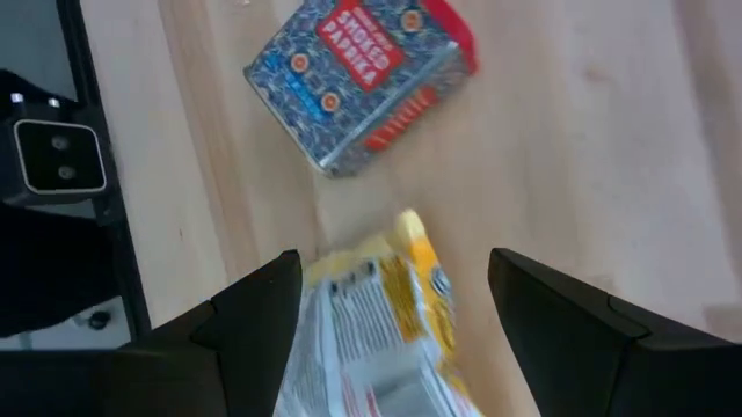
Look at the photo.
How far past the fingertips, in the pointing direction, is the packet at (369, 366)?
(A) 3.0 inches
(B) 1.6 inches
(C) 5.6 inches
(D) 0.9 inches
D
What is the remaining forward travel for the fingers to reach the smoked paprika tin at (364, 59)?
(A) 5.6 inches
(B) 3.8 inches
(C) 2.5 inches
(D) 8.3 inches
C
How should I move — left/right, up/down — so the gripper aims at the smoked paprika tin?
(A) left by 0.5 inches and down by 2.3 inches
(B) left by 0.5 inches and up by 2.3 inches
B
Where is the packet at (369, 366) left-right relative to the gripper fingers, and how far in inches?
left by 0.4 inches
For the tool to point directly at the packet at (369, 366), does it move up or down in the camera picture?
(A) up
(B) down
B
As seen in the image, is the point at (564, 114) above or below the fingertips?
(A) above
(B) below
A
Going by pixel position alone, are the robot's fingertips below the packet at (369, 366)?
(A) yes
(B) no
B
